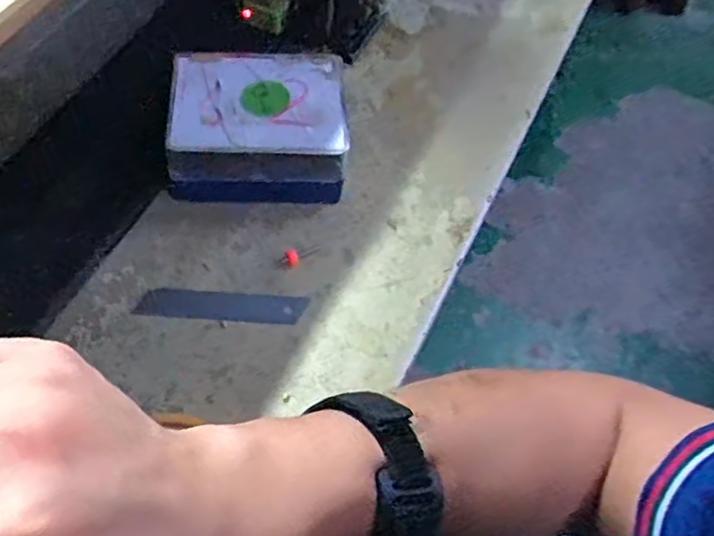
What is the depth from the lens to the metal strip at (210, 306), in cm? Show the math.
Edge pixels: (138, 301), (303, 312)
Real size parallel to the image plane ~ 9.6 cm
Apparent size = sqrt((303 - 138)**2 + (312 - 301)**2) = 165 px
Focal length ~ 640 px
Distance = focal length * real size / apparent size = 640 * 9.6 / 165 = 37.2 cm
